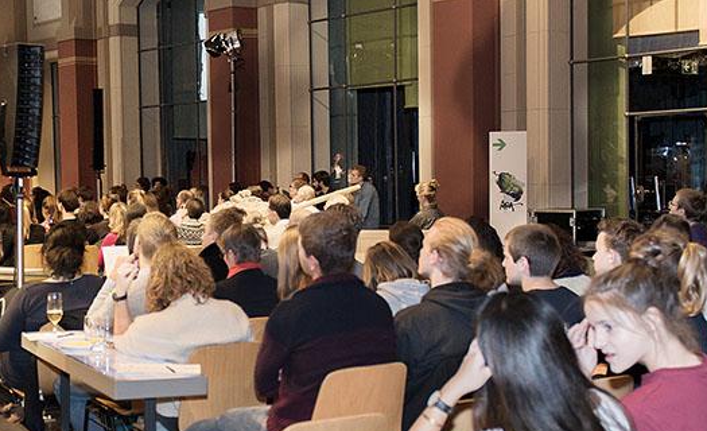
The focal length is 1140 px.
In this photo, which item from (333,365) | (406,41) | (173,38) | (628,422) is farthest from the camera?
(173,38)

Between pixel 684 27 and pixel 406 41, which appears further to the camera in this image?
pixel 406 41

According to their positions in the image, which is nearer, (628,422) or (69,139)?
(628,422)

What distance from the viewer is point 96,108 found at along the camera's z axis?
1762 centimetres

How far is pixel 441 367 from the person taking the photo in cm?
469

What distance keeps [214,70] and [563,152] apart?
6286mm

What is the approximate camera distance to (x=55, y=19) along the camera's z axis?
21.2 meters

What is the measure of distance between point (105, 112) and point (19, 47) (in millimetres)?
12911

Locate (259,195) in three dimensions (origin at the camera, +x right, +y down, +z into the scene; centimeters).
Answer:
(-117, -24, 1406)

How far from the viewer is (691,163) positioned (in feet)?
43.6

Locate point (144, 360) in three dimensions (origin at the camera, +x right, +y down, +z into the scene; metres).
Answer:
(-0.94, 0.65, 5.07)

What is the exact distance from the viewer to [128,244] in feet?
23.3

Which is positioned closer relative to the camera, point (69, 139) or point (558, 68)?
point (558, 68)

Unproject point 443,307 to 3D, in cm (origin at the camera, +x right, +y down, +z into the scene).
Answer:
(36, 37, 471)

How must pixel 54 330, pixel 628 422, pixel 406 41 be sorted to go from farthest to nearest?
pixel 406 41, pixel 54 330, pixel 628 422

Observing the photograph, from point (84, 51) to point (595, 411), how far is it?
60.6ft

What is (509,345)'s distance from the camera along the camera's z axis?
304 centimetres

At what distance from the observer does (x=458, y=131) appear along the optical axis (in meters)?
14.1

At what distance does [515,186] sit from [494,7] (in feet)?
7.86

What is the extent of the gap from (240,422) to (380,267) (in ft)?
5.50

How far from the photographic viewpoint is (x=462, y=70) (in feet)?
46.0

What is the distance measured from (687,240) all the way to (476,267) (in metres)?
1.55

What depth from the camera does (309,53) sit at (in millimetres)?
16962
